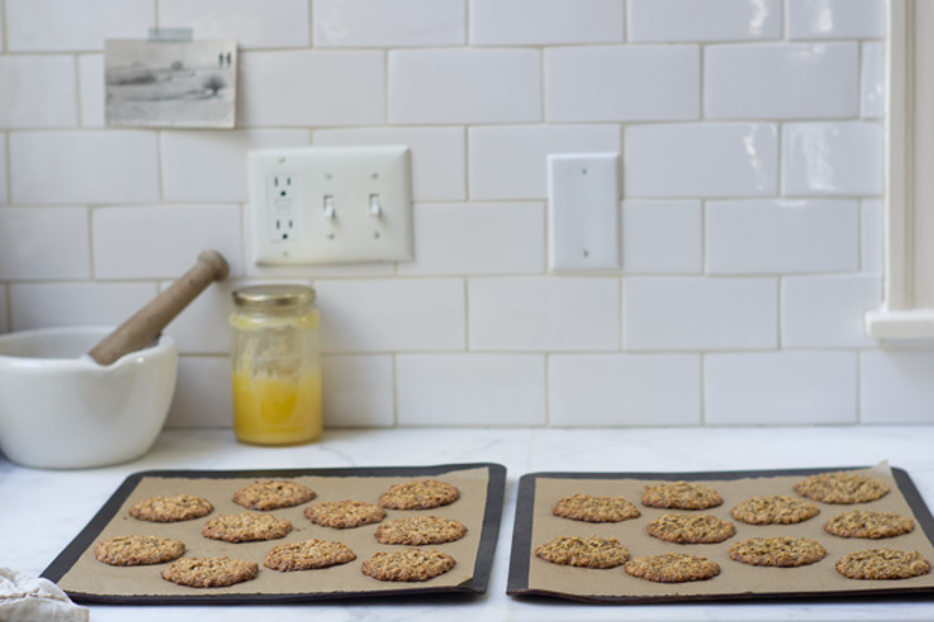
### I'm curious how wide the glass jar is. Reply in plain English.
Approximately 0.3 ft.

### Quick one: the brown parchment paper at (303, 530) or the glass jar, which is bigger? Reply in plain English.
The brown parchment paper is the bigger object.

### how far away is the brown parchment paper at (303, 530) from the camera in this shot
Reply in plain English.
It's roughly 4.7 ft from the lens.

